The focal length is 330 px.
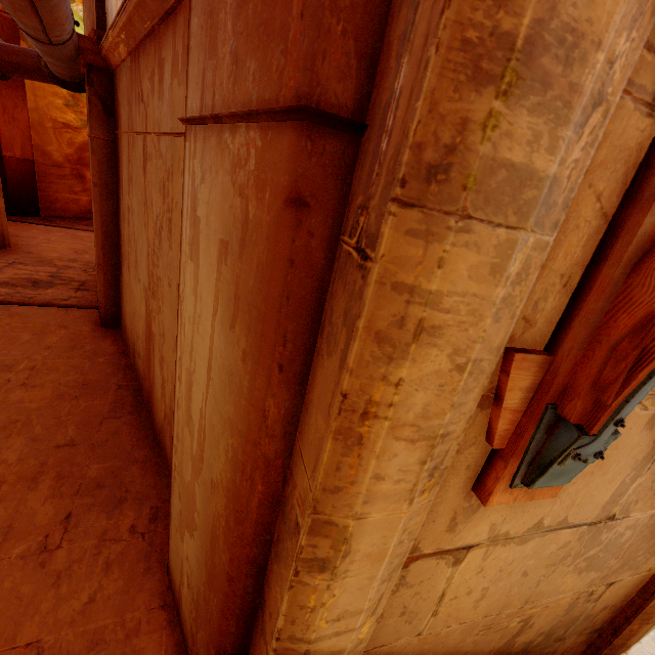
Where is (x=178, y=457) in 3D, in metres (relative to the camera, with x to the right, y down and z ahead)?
(-0.90, 0.79, 1.98)

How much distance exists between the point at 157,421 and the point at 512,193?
409 cm

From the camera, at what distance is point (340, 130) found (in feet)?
2.49

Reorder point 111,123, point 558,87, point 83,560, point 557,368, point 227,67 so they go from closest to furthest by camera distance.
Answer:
point 558,87 < point 557,368 < point 227,67 < point 83,560 < point 111,123

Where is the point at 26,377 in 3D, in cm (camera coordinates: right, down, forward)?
(-393, 65, 427)

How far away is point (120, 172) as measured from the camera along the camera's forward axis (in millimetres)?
4621

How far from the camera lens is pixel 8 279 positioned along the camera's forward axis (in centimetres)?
675

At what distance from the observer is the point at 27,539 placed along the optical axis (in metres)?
2.61

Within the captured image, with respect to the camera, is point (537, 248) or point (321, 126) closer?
point (537, 248)

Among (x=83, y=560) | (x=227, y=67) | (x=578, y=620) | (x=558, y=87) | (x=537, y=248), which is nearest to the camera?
(x=558, y=87)

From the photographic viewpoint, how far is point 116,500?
304 centimetres

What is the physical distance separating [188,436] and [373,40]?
180cm

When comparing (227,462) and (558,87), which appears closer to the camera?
(558,87)

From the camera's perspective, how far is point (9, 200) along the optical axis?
36.5ft

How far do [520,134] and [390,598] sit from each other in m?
1.50

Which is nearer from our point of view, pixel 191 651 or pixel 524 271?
pixel 524 271

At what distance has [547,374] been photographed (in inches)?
33.9

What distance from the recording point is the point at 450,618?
147 centimetres

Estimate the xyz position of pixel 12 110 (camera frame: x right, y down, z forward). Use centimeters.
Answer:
(-1000, -691, 1041)

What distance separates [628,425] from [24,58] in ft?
32.0

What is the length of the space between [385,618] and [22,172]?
1580cm

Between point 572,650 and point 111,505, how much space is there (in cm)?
383

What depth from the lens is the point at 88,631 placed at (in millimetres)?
2193
